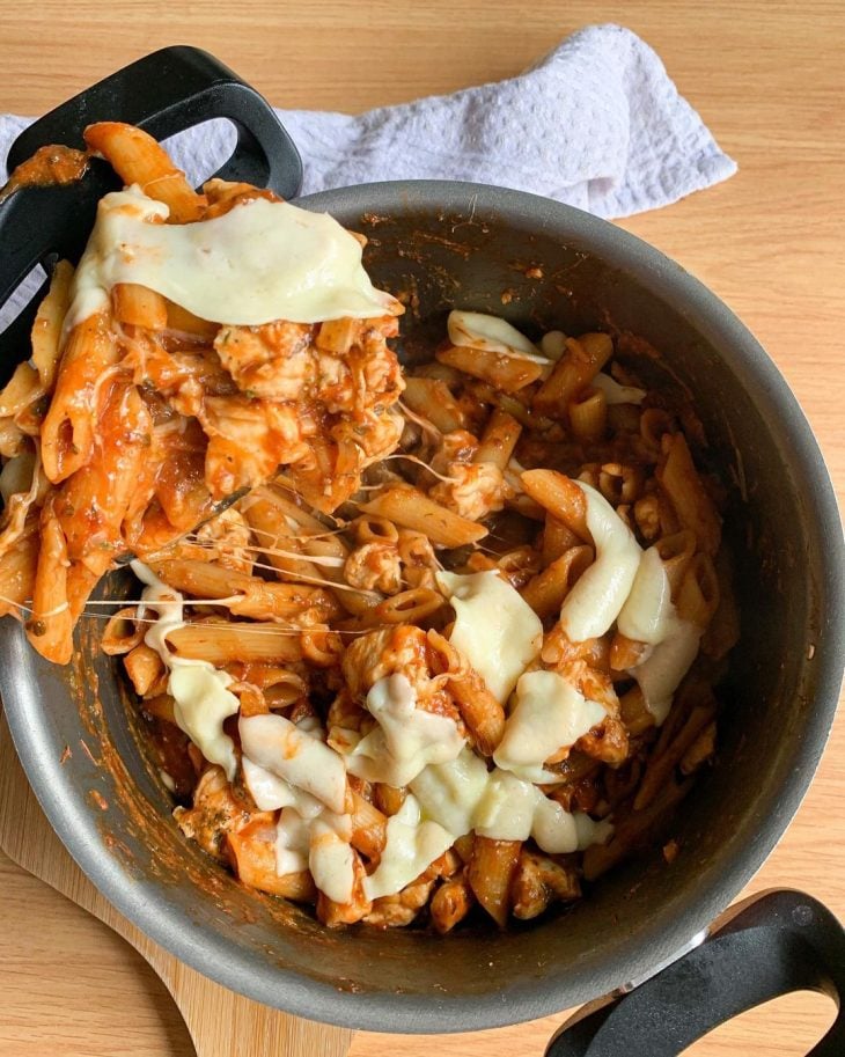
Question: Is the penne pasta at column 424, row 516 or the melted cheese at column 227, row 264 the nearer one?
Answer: Of the penne pasta at column 424, row 516 and the melted cheese at column 227, row 264, the shallower in depth is the melted cheese.

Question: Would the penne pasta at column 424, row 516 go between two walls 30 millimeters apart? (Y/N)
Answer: Y

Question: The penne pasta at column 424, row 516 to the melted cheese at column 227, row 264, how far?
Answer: Measured in 3D, the distance from the penne pasta at column 424, row 516 to the melted cheese at column 227, row 264 is 149 millimeters.

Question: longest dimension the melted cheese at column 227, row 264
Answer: In real life, the melted cheese at column 227, row 264 is about 89 millimeters long.

